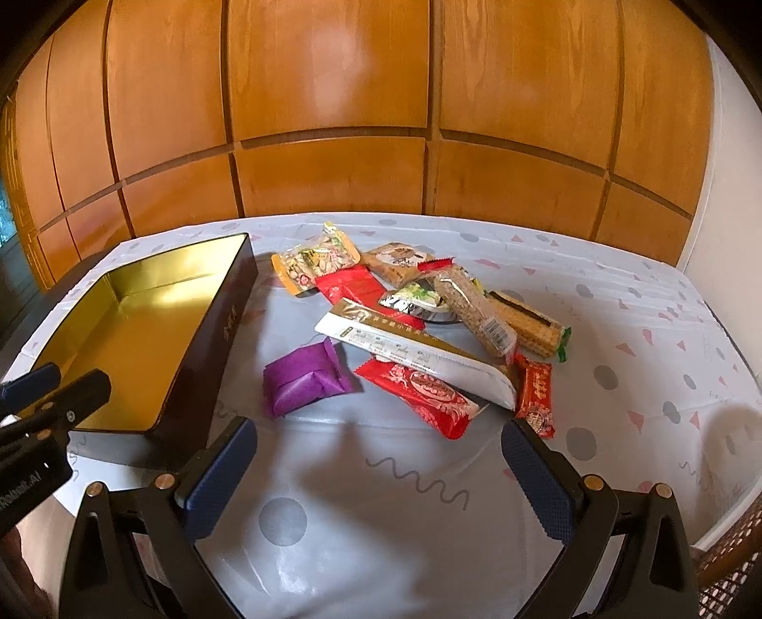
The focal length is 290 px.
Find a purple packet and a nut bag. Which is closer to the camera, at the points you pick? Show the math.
Purple packet: at (305, 379), depth ≈ 19.0 cm
Nut bag: at (315, 262), depth ≈ 31.3 cm
Compare the depths: 19.0 < 31.3
Closer to the camera: purple packet
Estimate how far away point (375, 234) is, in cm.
41.8
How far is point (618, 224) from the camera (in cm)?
46.2
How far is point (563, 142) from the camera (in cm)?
37.9
